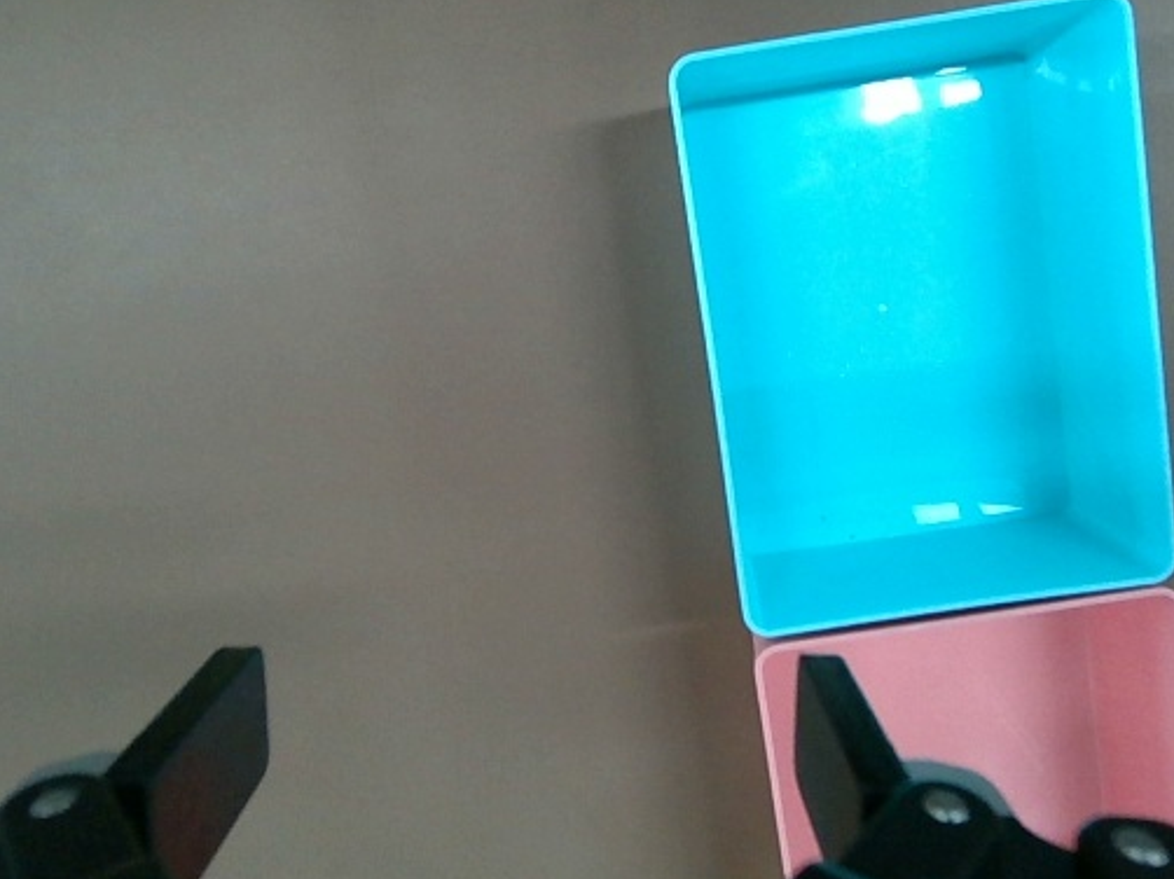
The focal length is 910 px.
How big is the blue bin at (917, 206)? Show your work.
Actual size ~ 31.8 cm
Opposite edges: (896, 23), (977, 607)
Size in the image = sqrt((977 - 896)**2 + (607 - 23)**2) = 590 px
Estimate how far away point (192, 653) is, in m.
0.613
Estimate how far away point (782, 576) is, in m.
0.560
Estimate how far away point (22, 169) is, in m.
0.583
